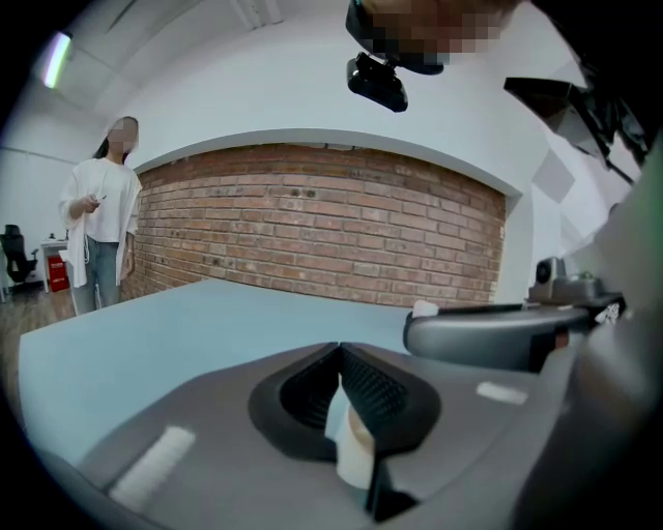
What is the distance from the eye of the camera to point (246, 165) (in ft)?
1.96

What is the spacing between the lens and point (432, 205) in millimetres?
588

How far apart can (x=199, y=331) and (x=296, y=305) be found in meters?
0.31

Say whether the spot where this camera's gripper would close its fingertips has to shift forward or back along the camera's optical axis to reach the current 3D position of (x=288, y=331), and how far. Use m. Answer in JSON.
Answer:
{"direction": "forward", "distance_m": 0.260}

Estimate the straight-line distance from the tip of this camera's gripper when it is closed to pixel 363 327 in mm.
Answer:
367

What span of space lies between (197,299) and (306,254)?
0.43 m

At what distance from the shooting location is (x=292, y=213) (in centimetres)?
61.6

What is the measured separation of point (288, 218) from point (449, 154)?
690 mm

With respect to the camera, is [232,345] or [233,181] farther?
[233,181]

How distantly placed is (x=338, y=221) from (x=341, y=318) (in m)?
0.37

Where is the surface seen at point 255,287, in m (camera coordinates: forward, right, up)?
(0.644, -0.352, -0.100)

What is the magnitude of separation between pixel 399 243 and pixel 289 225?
18.06 inches

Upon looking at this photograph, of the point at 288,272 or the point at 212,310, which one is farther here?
the point at 288,272

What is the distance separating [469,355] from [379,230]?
0.59 meters

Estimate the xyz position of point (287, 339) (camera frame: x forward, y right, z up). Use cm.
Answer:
(33.9, -11.2, -17.6)

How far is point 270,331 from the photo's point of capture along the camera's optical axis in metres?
0.35

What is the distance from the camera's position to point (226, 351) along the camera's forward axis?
249mm

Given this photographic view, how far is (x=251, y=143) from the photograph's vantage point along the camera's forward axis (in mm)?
537

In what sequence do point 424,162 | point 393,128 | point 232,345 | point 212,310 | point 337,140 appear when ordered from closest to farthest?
1. point 232,345
2. point 212,310
3. point 393,128
4. point 337,140
5. point 424,162

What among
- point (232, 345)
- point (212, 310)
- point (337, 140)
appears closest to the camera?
point (232, 345)

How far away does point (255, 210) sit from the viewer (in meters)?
0.62

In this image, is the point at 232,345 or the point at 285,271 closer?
the point at 232,345

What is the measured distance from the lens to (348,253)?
0.62 meters

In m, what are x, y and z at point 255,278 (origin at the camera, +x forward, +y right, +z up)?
(0.649, -0.353, -0.064)

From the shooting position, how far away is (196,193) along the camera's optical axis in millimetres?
619

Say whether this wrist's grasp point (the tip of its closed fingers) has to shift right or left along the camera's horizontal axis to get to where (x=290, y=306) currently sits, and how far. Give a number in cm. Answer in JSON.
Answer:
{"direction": "left", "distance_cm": 16.0}

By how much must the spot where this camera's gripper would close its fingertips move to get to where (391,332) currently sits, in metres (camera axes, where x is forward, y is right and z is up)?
(0.316, 0.158, -0.149)
